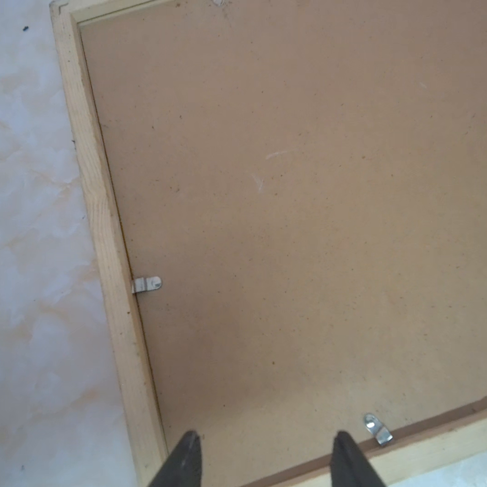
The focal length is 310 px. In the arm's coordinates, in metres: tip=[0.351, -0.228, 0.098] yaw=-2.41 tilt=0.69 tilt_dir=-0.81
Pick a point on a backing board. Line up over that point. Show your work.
Backing board: pixel (360, 190)
Spot straight below the gripper: (266, 404)
Gap right in the picture: about 0.060 m
Gap up in the picture: about 0.121 m
Picture right, in the arm's axes = (cos(yaw), sin(yaw)) = (cos(-2.41), sin(-2.41)) = (-0.744, -0.668)
Picture up, in the arm's axes = (-sin(yaw), cos(yaw)) = (0.668, -0.744)
Move = gap right * picture right + gap up * picture up = 0.060 * (-0.744, -0.668) + 0.121 * (0.668, -0.744) = (0.036, -0.130) m
New position = tip + move = (0.351, -0.228) + (0.036, -0.130) = (0.387, -0.358) m
Length of the move = sqrt(0.036^2 + (-0.130)^2) = 0.135 m
Lined up before the move (within 0.02 m)? 0.135 >= 0.02, so no
